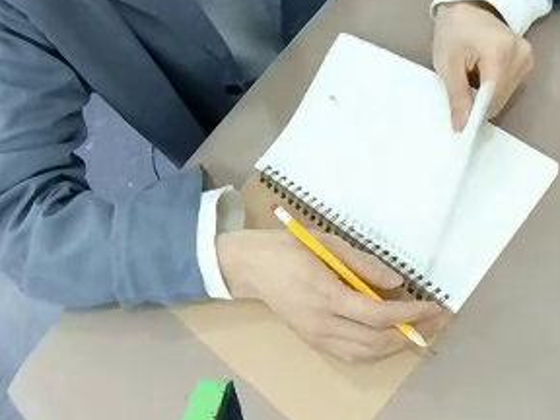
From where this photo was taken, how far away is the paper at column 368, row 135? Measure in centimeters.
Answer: Approx. 57.4 cm.
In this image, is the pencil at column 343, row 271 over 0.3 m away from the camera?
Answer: Yep.
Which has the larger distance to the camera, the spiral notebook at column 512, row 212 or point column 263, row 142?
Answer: Point column 263, row 142.
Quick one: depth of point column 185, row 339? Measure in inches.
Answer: Approx. 22.8 in.
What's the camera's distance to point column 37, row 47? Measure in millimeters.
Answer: Approx. 573 mm.
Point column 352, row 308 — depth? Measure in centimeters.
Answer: Approx. 48.0 cm.
